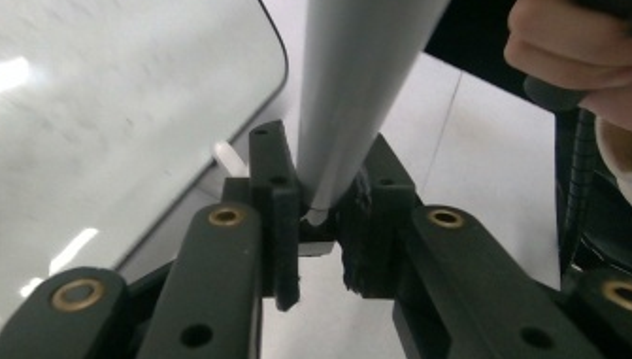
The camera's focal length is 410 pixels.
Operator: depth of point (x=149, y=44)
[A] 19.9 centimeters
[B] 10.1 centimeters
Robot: [A]
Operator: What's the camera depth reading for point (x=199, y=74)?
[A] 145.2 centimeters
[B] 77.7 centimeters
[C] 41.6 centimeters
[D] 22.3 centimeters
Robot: [D]
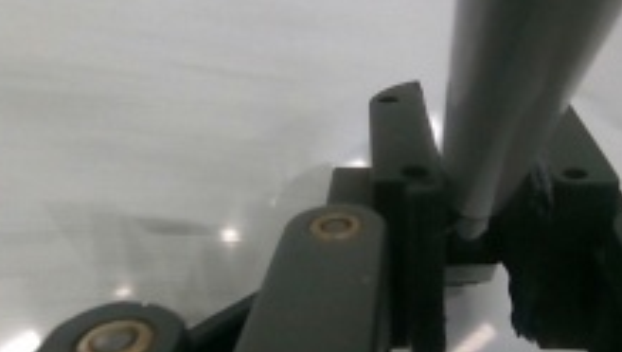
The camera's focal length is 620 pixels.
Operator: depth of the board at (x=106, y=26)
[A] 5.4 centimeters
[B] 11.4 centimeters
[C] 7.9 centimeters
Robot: [B]
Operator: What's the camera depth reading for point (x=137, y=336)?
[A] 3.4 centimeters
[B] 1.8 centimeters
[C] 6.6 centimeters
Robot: [C]
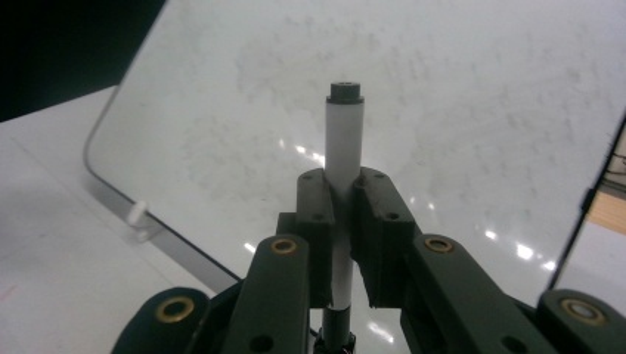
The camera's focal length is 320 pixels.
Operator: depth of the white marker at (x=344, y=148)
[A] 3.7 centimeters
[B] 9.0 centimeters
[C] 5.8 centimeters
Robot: [B]
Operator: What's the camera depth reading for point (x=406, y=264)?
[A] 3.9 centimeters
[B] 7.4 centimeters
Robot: [B]
